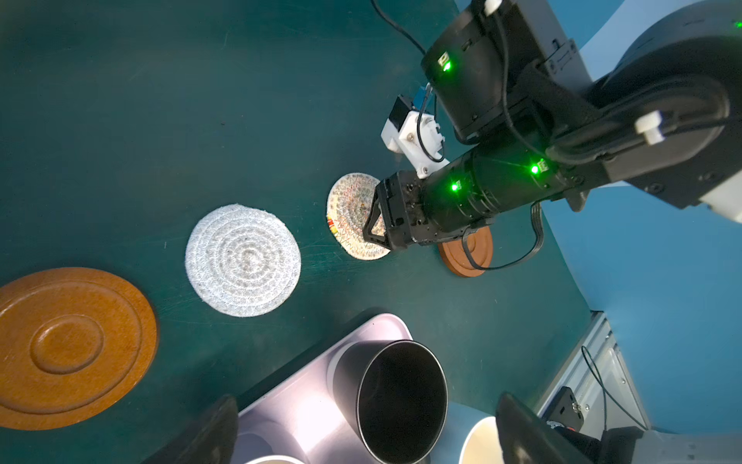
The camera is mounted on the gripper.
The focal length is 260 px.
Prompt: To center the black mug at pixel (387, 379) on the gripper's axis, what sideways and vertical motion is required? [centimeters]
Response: Right by 3 centimeters, then down by 16 centimeters

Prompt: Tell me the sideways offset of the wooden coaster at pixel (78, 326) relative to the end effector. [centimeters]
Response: Left by 22 centimeters

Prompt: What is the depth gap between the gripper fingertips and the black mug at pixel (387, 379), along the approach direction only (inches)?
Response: 5 inches

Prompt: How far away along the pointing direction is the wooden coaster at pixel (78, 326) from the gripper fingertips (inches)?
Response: 4 inches

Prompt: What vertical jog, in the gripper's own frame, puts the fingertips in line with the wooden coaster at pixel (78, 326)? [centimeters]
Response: Down by 5 centimeters

